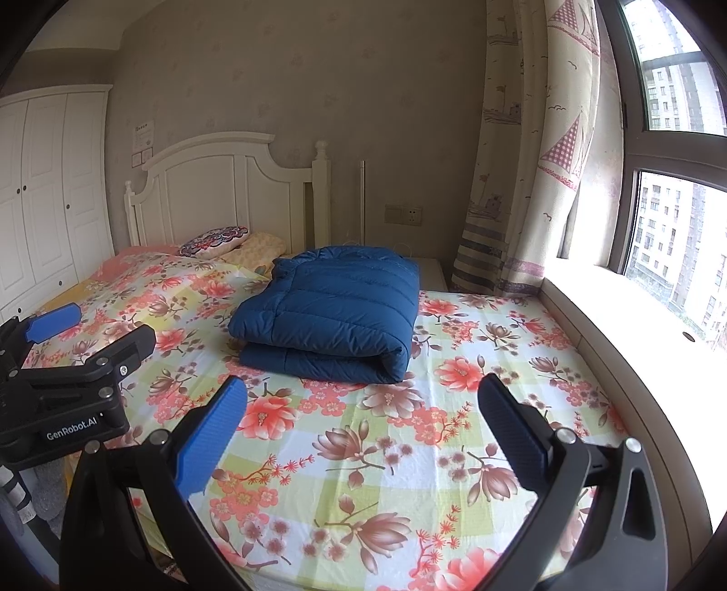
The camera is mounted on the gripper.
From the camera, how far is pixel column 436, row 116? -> about 988 mm
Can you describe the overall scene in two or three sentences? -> A bedroom is seen past a black gripper with blue pads, with a bed covered in a floral sheet and a folded blue quilt on top. A white headboard and white wardrobe stand toward the back and left. On the right, a patterned curtain hangs beside a window with tall buildings outside.
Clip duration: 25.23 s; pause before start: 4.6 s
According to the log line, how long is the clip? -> 25.23 s
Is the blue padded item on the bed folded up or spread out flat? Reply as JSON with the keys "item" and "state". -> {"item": "blue padded item", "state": "folded up"}
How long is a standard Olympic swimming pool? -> 50 metres
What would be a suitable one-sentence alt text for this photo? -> A black robotic gripper with blue pads reaches toward a floral-covered bed with a folded blue quilt on it.
